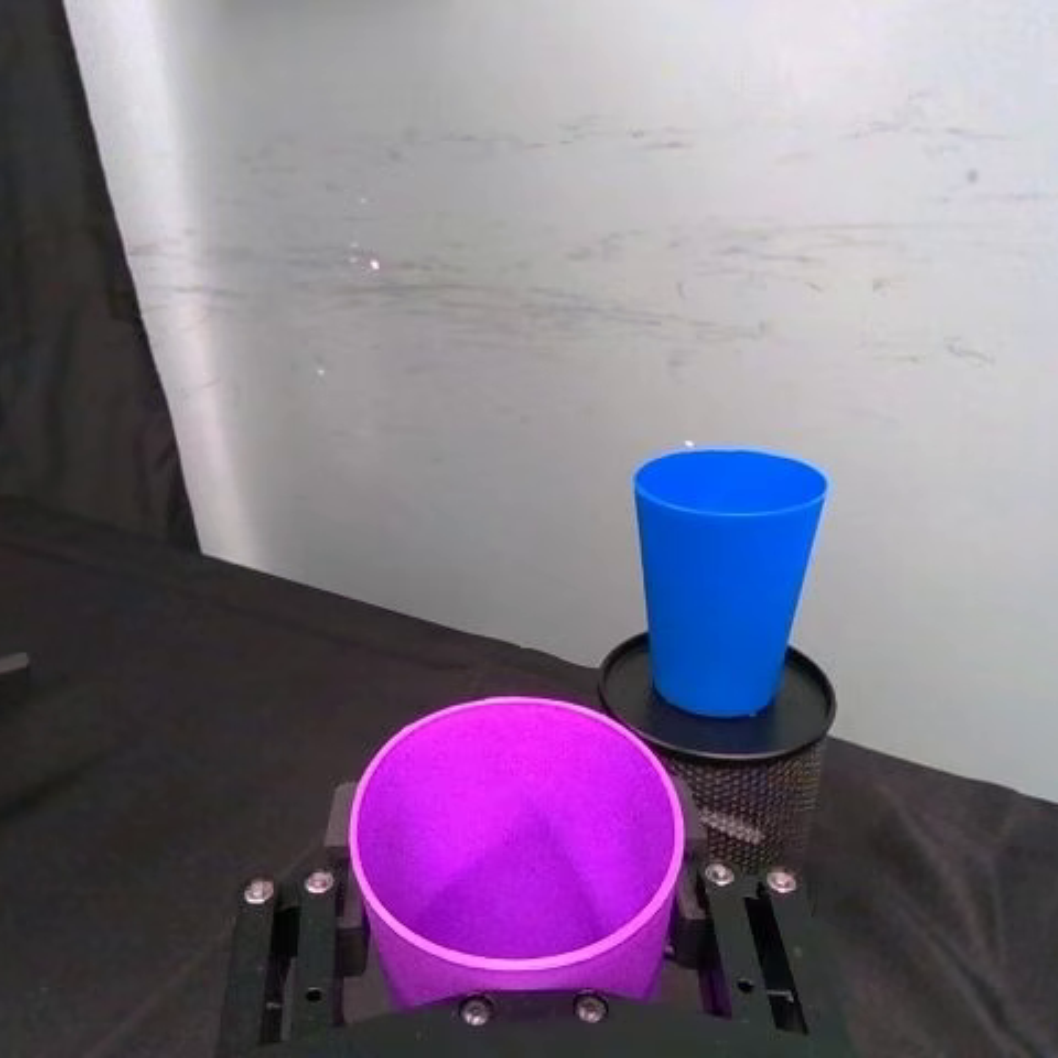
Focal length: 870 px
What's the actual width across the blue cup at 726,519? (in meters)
about 0.051 meters
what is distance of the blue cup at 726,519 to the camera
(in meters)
about 0.266 meters
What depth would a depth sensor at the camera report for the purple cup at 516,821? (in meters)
about 0.166 meters
